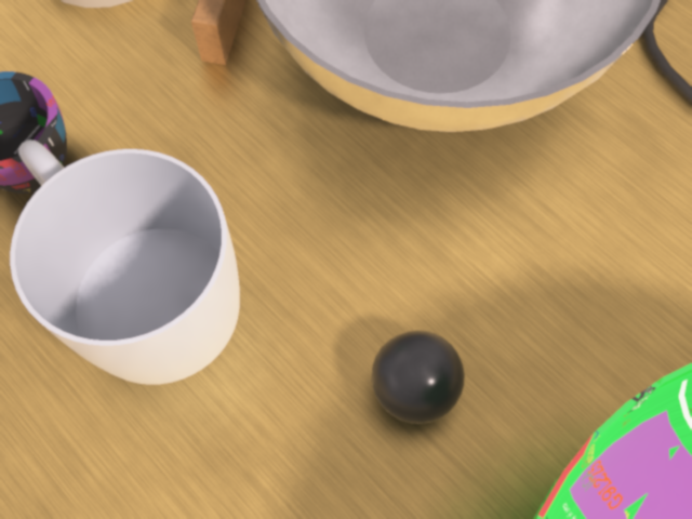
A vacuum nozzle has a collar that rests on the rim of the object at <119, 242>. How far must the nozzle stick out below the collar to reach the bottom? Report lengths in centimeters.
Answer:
7 cm
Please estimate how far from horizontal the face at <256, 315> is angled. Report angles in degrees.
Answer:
0°
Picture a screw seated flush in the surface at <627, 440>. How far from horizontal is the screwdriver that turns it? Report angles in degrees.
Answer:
23°
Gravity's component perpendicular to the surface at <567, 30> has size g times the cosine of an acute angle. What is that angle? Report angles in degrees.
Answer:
44°
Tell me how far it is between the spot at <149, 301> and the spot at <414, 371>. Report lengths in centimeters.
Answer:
13 cm
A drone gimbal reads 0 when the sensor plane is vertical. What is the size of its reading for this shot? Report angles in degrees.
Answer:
67°
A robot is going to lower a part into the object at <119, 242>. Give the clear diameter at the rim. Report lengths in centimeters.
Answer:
8 cm
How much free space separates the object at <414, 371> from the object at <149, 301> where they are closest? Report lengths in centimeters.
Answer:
6 cm
